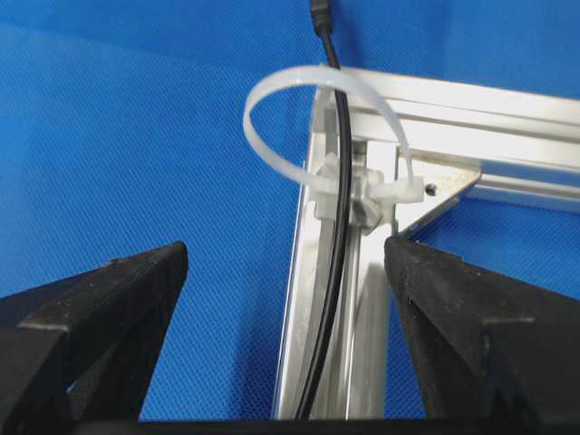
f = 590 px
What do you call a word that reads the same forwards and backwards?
A word that reads the same in both directions is called a palindrome.
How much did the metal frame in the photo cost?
The photo doesn't show what the metal frame cost, so I can't tell.
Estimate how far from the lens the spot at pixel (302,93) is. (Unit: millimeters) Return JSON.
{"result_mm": 237}
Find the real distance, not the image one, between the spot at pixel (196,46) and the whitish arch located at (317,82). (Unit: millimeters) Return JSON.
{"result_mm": 129}
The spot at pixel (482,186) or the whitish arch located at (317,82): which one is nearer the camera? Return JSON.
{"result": "whitish arch located at (317,82)"}
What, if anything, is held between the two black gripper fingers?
The gripper isn't holding anything, as its black fingers are wide apart.
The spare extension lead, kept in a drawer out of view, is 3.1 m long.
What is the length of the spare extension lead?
The spare extension lead is 3.1 m long.
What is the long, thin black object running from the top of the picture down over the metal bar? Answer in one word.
Cable
